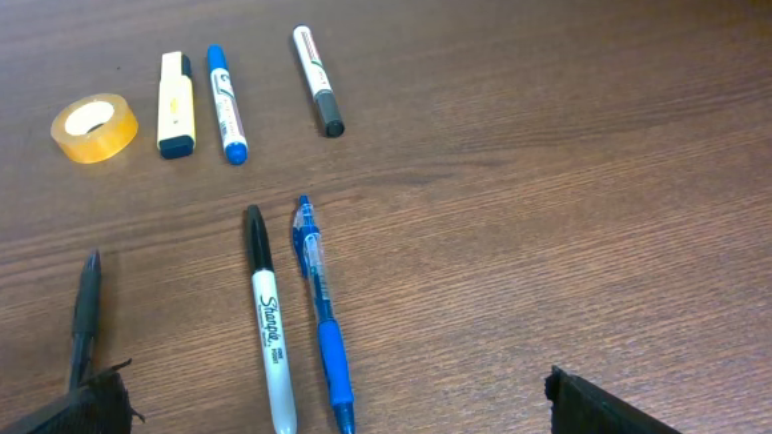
approach-axis distance from the fingertips to the blue pen located at (306, 232): 0.157 meters.
claw tip to the white marker located at (268, 305) distance: 0.132 meters.
fingertips to the yellow tape roll: 0.179 meters to the left / 0.016 meters up / 0.242 meters forward.
the blue pen located at (306, 232) left or right of hand: Left.
the yellow highlighter position wrt fingertips: 0.123 meters to the left / 0.023 meters up / 0.252 meters forward.
